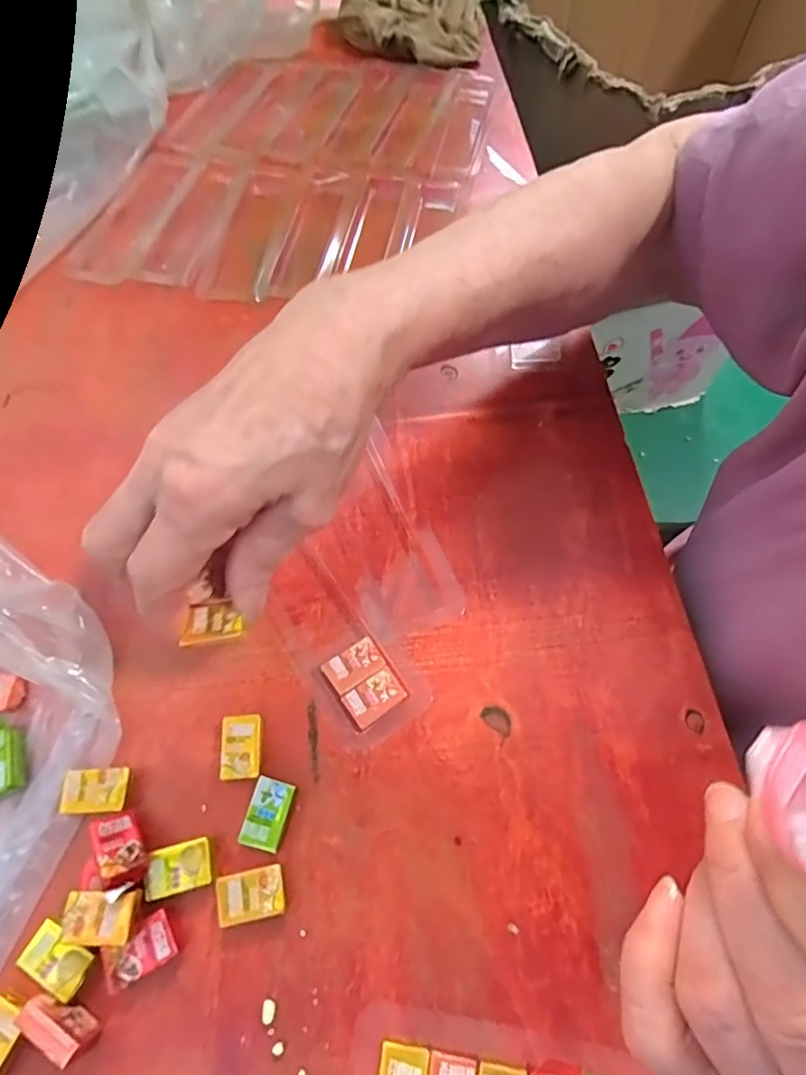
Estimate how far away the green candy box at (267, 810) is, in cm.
22.5
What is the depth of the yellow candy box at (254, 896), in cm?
21.3
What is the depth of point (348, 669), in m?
0.246
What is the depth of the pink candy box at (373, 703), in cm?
24.5
